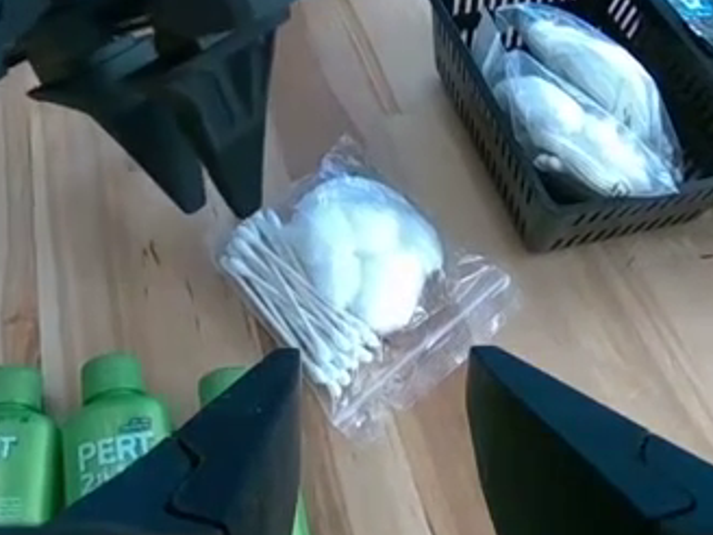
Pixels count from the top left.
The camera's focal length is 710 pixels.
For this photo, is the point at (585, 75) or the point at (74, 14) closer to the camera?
the point at (74, 14)
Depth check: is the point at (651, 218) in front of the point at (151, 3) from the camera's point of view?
no
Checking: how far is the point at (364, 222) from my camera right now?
30.0 centimeters
